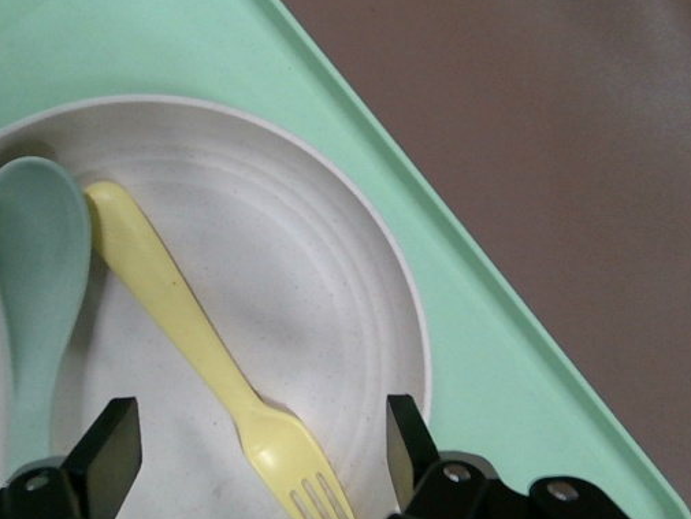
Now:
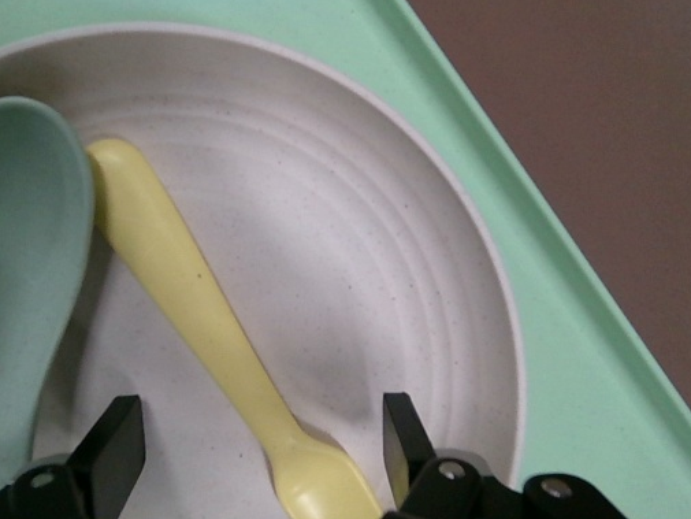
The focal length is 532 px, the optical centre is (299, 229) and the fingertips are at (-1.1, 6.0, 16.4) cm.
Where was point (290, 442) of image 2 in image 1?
[253, 412]
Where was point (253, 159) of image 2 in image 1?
[214, 190]
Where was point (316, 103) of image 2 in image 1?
[259, 145]
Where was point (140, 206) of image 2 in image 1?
[127, 231]
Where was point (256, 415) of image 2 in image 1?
[225, 391]
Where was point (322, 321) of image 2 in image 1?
[275, 314]
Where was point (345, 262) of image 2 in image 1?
[291, 267]
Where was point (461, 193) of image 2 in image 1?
[372, 211]
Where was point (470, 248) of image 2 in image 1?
[384, 253]
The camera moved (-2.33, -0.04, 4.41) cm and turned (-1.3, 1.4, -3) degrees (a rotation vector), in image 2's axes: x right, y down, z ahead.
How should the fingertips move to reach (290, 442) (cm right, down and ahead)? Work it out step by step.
In image 1: (253, 412)
Lens distortion: small
Corrected for the turn = (253, 412) rotated by (1.3, -1.4, 3) degrees = (231, 396)
Shift in x = 231 − 290 = -59 px
Pixels from centre = 231 − 299 = -68 px
Depth = (focal length × move right − pixels from centre × move ahead) / shift = (532 × (-2.33) − (-68) × 4.41) / (-59) = (-1239.56 − (-299.88)) / (-59) = -939.68 / (-59) = 15.9 cm
Right of the camera = (x − centre x) × depth / focal length = (290 − 299) × 15.9 / 532 = -0.3 cm
Down from the camera = (y − centre y) × depth / focal length = (442 − 229) × 15.9 / 532 = 6.4 cm
Offset = (right, down, depth) − fingertips = (-0.3, 6.4, 15.9) − (-1.1, 6.0, 16.4) = (0.8, 0.4, -0.5) cm
Between the fingers? yes
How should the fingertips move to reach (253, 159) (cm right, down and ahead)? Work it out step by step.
In image 1: (214, 190)
Lens distortion: small
Corrected for the turn = (214, 190) rotated by (1.3, -1.4, 3) degrees = (203, 173)
Shift in x = 203 − 253 = -50 px
Pixels from centre = 203 − 299 = -96 px
Depth = (focal length × move right − pixels from centre × move ahead) / shift = (532 × (-2.33) − (-96) × 4.41) / (-50) = (-1239.56 − (-423.36)) / (-50) = -816.2 / (-50) = 16.3 cm
Right of the camera = (x − centre x) × depth / focal length = (253 − 299) × 16.3 / 532 = -1.4 cm
Down from the camera = (y − centre y) × depth / focal length = (159 − 229) × 16.3 / 532 = -2.1 cm
Offset = (right, down, depth) − fingertips = (-1.4, -2.1, 16.3) − (-1.1, 6.0, 16.4) = (-0.3, -8.1, -0.1) cm
Between the fingers? no
